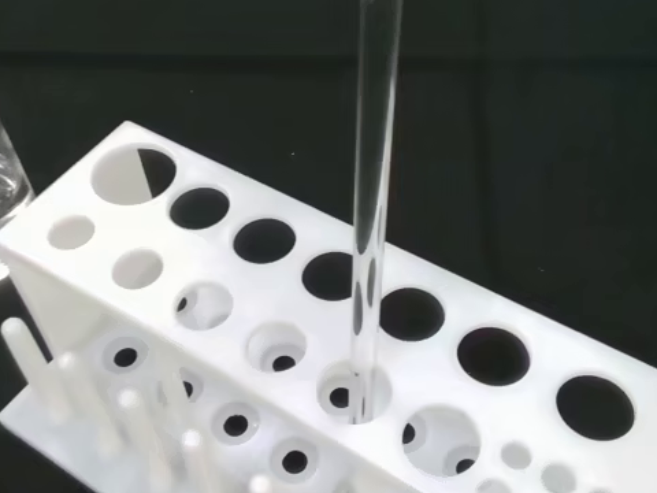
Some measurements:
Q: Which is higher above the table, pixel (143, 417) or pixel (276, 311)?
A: pixel (276, 311)
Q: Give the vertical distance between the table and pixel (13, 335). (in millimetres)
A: 69 millimeters
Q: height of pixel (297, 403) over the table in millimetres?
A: 90 millimeters
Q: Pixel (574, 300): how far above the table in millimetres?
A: 0 millimeters
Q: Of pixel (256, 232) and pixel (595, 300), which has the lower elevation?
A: pixel (595, 300)
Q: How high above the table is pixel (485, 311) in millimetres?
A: 90 millimeters
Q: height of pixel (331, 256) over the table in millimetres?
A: 86 millimeters
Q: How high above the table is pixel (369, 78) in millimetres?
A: 199 millimeters
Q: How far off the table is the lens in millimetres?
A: 308 millimeters
